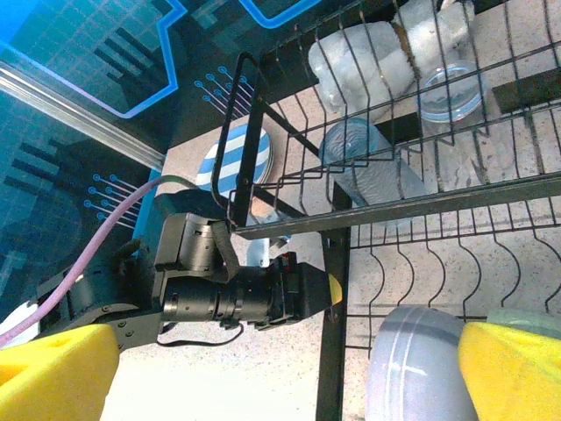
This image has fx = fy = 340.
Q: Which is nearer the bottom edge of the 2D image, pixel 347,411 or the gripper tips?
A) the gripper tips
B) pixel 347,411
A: B
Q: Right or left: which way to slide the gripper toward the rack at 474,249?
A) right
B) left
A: A
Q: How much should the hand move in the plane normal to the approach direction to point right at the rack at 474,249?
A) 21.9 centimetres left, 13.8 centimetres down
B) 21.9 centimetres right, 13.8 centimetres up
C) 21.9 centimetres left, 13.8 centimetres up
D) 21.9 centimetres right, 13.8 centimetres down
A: D
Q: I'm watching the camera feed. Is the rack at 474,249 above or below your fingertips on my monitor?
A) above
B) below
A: A
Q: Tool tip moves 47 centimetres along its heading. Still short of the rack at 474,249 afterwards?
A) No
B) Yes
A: A
